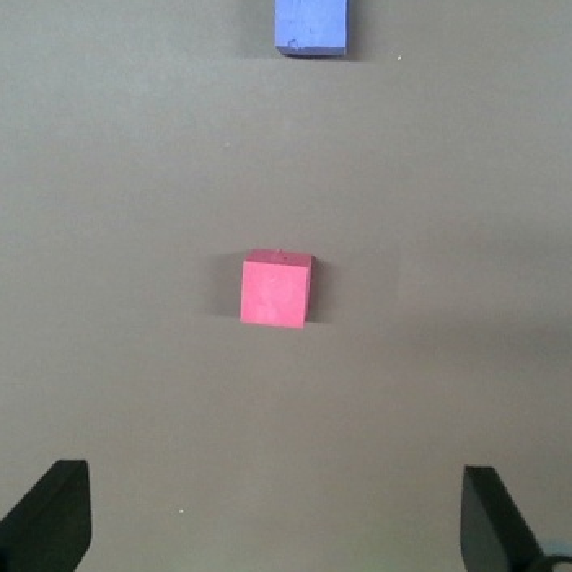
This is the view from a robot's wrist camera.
The gripper is lined up with the red-pink cube once it moves three centimetres to the left and zero centimetres up.
The gripper's remaining advance to be level with the red-pink cube is forty-two centimetres.
